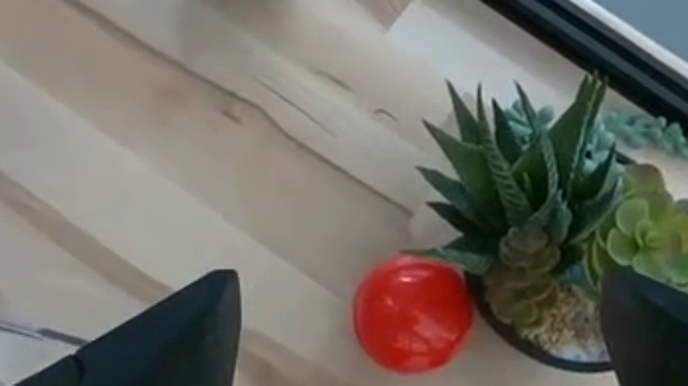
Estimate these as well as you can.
(1) is the red toy fruit at (413,301) thinner than 34mm across
Solution: No
(2) What distance separates the red toy fruit at (413,301) from the camera? Reply in plain English.
Solution: Relative to the camera, the red toy fruit at (413,301) sits at a depth of 285mm.
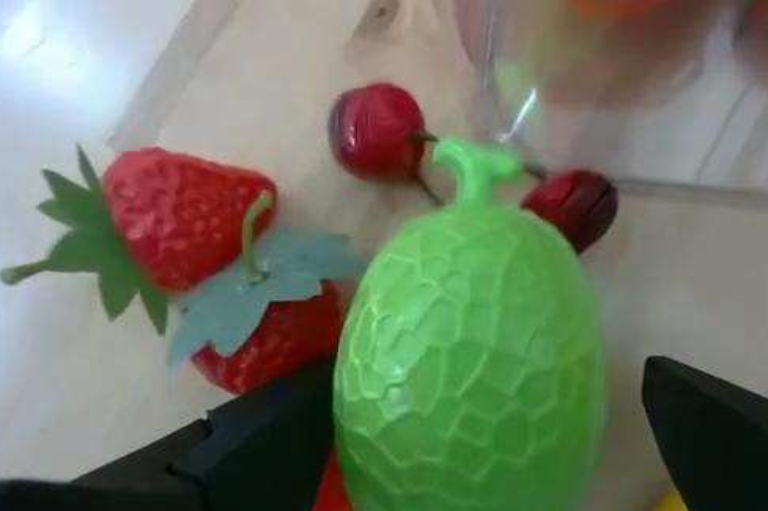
(3) is the small red fruit at (376,120) thinner than 10mm across
Solution: No
(4) What distance separates the lime-green fruit at (471,376) from the camera? Reply in plain English.
Solution: Relative to the camera, the lime-green fruit at (471,376) sits at a depth of 75mm.
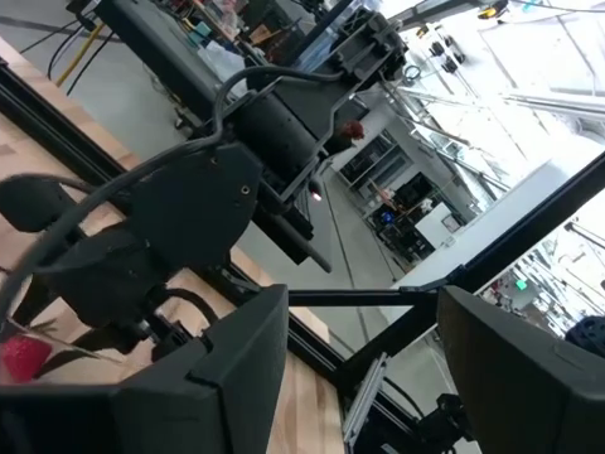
(5) is the red fruit at (25,352) thinner than 20mm across
Solution: No
(6) What distance separates the red fruit at (25,352) from the camera? Reply in plain English.
Solution: Relative to the camera, the red fruit at (25,352) sits at a depth of 300mm.
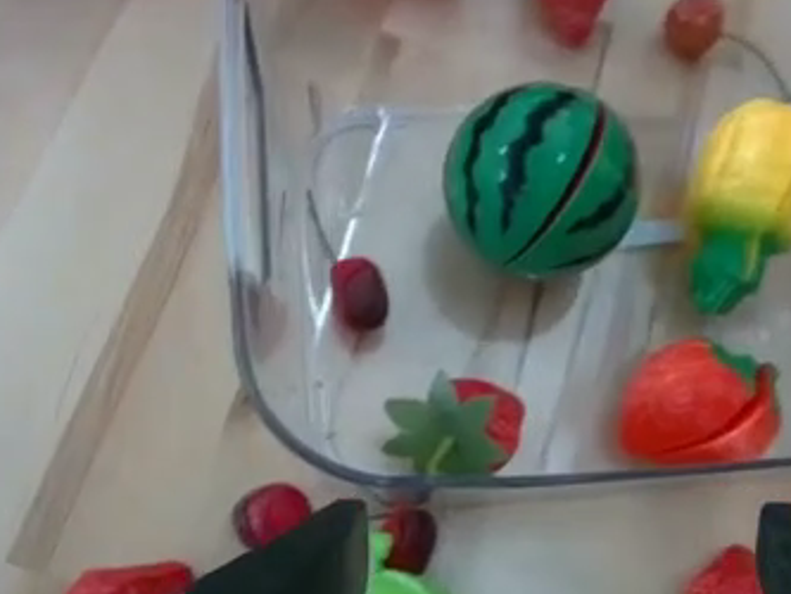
(7) is the striped watermelon at (540,169) thinner than 40mm across
Solution: No
(8) What distance separates the striped watermelon at (540,169) from the camera? Reply in plain English.
Solution: Relative to the camera, the striped watermelon at (540,169) sits at a depth of 224mm.
